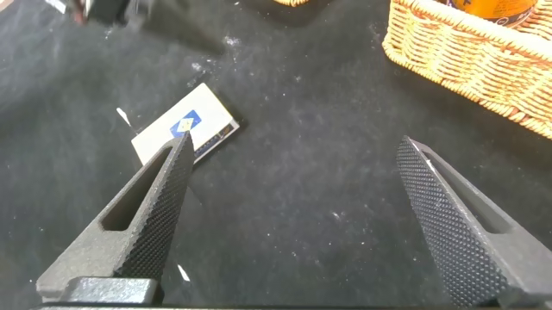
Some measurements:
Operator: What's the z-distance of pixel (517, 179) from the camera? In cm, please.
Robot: roughly 19.2 cm
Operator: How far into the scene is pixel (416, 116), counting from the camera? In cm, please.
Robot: roughly 23.1 cm
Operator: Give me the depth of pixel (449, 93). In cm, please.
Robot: roughly 23.1 cm
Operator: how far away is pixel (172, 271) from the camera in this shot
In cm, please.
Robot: roughly 24.2 cm
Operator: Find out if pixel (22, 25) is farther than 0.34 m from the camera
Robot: yes
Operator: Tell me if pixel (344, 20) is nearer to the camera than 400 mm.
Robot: yes
